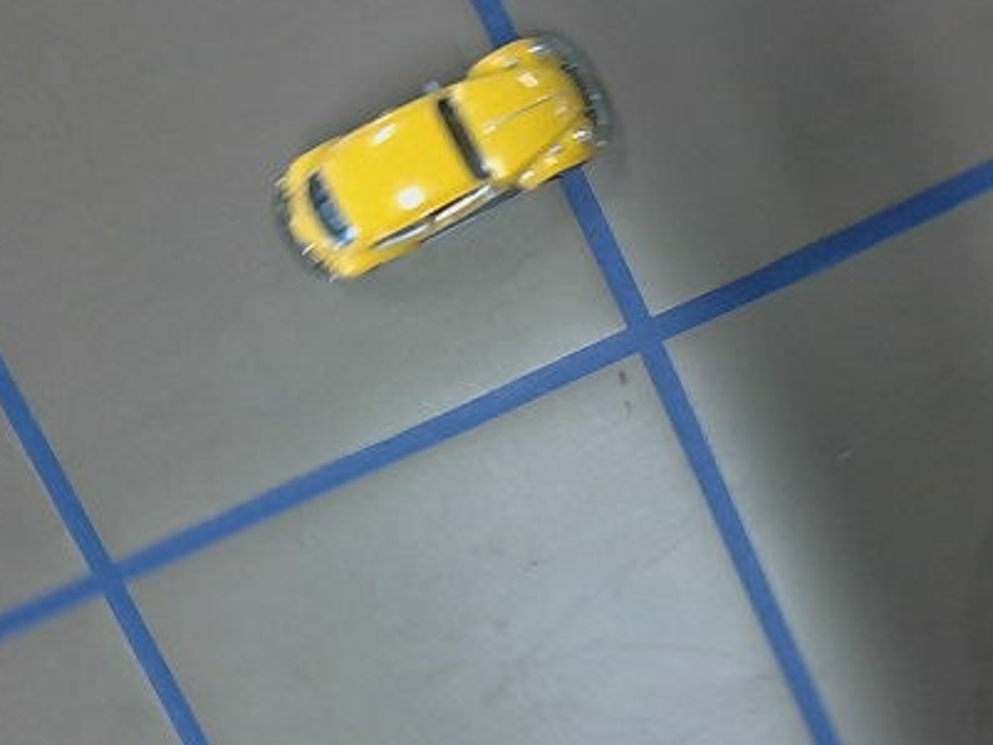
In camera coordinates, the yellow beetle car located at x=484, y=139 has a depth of 40.1 cm.
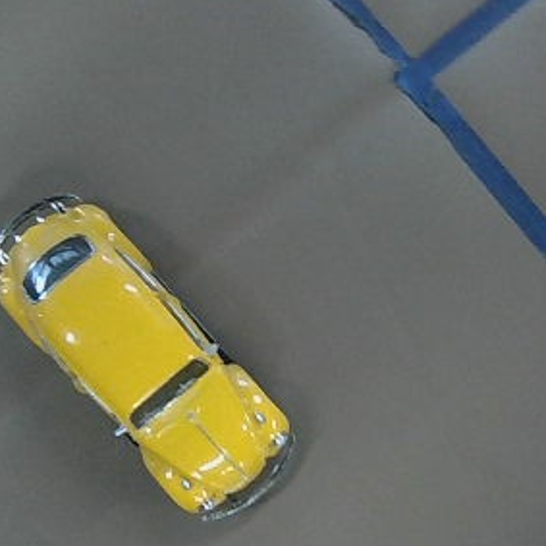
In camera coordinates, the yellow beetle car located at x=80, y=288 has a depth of 28.8 cm.
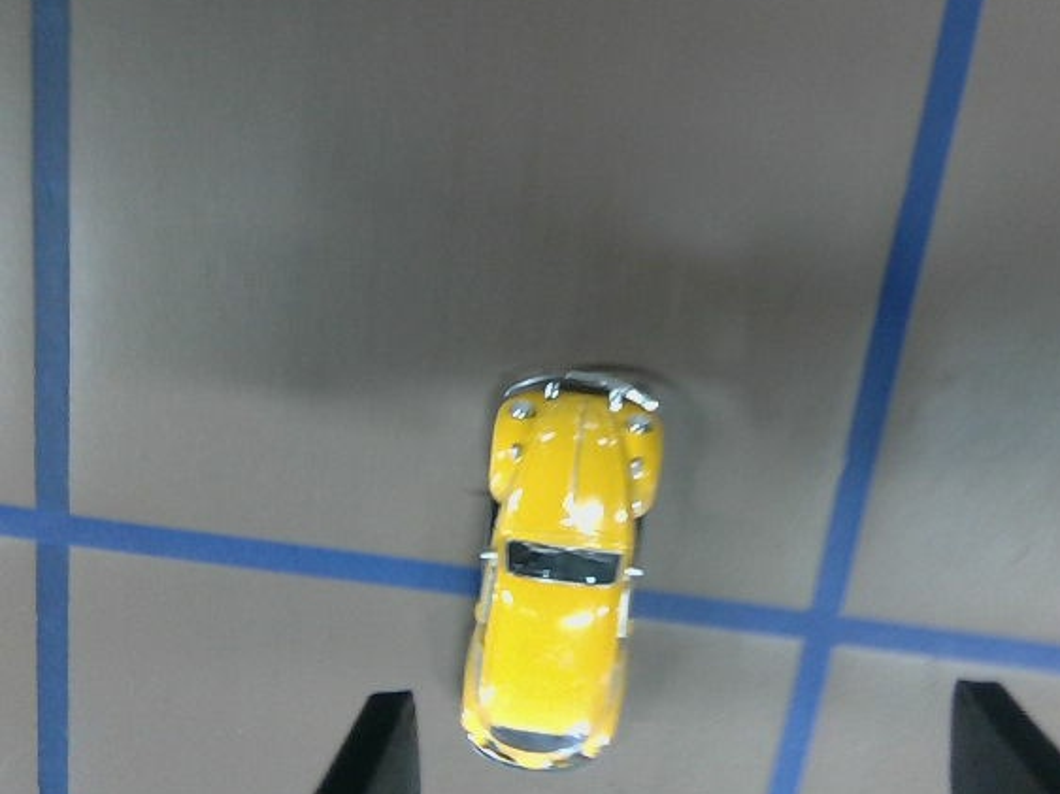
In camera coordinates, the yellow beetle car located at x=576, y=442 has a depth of 22.6 cm.
